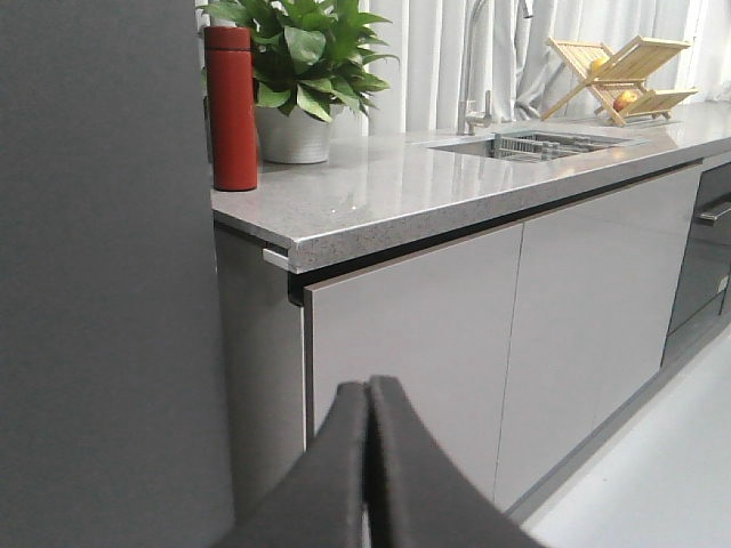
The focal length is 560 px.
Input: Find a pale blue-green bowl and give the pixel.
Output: Pale blue-green bowl not found.
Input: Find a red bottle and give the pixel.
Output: (x=232, y=109)
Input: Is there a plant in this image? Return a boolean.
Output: True
